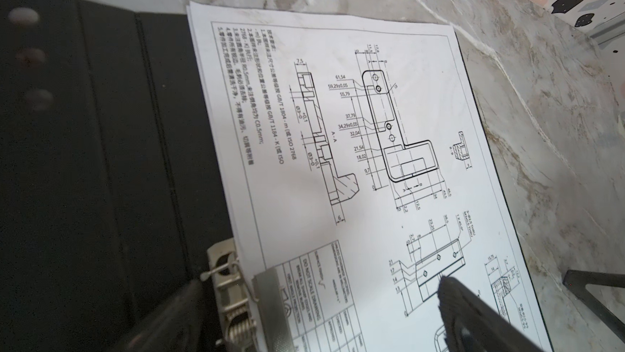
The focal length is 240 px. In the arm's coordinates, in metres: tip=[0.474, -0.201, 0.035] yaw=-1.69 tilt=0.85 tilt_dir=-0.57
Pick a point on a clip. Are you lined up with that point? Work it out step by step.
Clip: at (237, 289)
Spot straight below the gripper: (296, 286)
Error right in the picture ≈ -0.027 m
Error up in the picture ≈ 0.001 m
Picture right, in the arm's axes = (cos(yaw), sin(yaw)) = (cos(-1.69), sin(-1.69)) = (-0.119, -0.993)
Picture up, in the arm's axes = (-sin(yaw), cos(yaw)) = (0.993, -0.119)
Move = error right · picture right + error up · picture up = -0.027 · (-0.119, -0.993) + 0.001 · (0.993, -0.119) = (0.004, 0.027) m
Goal = tip + move = (0.474, -0.201) + (0.004, 0.027) = (0.478, -0.174) m
Length of the move = √(0.004² + 0.027²) = 0.027 m
Lined up (within 0.02 m)? 0.027 ≥ 0.02, so no
